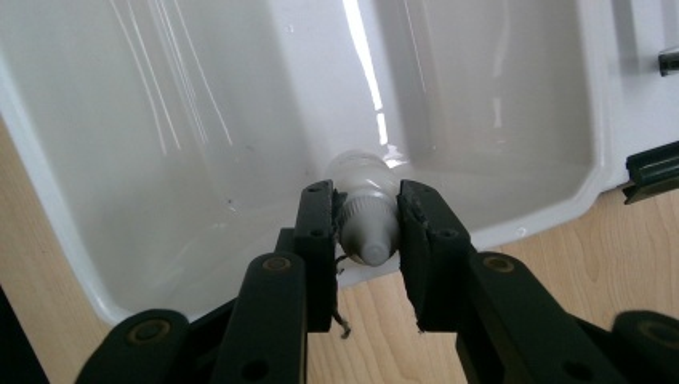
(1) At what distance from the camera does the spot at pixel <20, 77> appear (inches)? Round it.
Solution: Around 4 in.
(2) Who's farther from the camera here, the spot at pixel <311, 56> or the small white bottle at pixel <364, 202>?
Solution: The spot at pixel <311, 56>.
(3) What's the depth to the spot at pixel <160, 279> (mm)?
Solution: Around 141 mm.
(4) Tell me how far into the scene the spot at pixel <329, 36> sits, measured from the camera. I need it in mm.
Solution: Around 218 mm.
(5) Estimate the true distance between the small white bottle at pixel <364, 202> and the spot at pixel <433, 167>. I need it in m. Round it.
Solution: Around 0.14 m.
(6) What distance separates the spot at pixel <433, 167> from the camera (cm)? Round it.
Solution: Around 23 cm.
